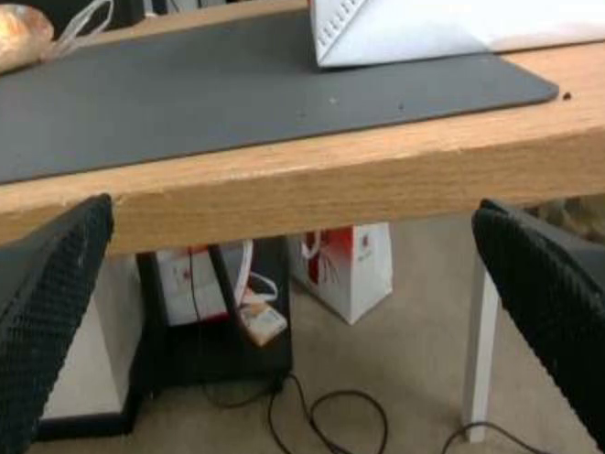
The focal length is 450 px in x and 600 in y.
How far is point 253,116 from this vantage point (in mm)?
233

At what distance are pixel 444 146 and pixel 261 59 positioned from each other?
193 mm

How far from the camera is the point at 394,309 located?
4.607 ft

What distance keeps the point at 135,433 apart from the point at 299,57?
1.01 metres

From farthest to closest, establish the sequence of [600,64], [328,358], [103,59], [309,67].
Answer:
1. [328,358]
2. [103,59]
3. [309,67]
4. [600,64]

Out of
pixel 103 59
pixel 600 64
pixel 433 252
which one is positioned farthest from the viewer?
pixel 433 252

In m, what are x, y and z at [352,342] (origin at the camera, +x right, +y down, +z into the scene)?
(0.138, 0.245, 1.305)

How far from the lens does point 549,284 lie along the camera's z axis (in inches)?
3.89

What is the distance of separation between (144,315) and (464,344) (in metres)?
0.92

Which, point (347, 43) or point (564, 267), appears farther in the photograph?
point (347, 43)

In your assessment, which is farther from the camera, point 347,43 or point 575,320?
point 347,43

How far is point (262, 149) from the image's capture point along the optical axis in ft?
0.66

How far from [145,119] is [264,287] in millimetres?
1118

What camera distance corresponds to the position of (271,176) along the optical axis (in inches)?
7.11

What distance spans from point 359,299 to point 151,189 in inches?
47.88

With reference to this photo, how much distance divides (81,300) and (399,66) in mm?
227

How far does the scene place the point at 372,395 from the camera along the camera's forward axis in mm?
1166

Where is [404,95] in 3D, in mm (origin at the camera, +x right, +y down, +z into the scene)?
(52, -51, 232)

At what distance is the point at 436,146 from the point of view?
18.4 centimetres

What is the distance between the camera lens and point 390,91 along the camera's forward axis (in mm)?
240

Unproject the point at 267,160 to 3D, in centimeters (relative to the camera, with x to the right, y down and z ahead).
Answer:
(-1.5, -2.1, 18.9)

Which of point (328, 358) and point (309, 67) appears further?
point (328, 358)

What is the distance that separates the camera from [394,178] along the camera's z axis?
184 millimetres
